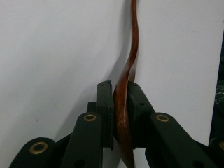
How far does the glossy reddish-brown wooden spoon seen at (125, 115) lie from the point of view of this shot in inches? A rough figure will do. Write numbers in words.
three inches
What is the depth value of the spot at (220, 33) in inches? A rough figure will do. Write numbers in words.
seven inches
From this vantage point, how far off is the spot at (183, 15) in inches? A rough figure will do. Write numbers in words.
seven inches
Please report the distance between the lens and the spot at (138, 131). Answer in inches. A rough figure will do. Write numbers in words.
three inches
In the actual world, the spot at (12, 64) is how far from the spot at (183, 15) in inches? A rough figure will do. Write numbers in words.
seven inches
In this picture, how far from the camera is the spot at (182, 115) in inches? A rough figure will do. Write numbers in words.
five inches
